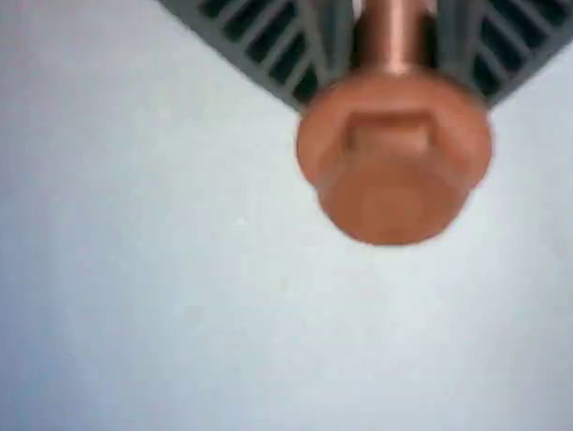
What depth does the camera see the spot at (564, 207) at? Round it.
17 cm
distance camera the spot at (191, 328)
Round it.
20 cm
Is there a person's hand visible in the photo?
No, there is no hand in view.
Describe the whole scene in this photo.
A copper-coloured flanged bolt is held head-first toward the camera between two dark grey, ribbed gripper fingers at the top of the view. Behind it is a plain, pale surface with a bluish tint. The image is somewhat blurry, and nothing else is visible on the surface.
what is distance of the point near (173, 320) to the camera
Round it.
20 cm
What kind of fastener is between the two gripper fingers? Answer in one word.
Bolt
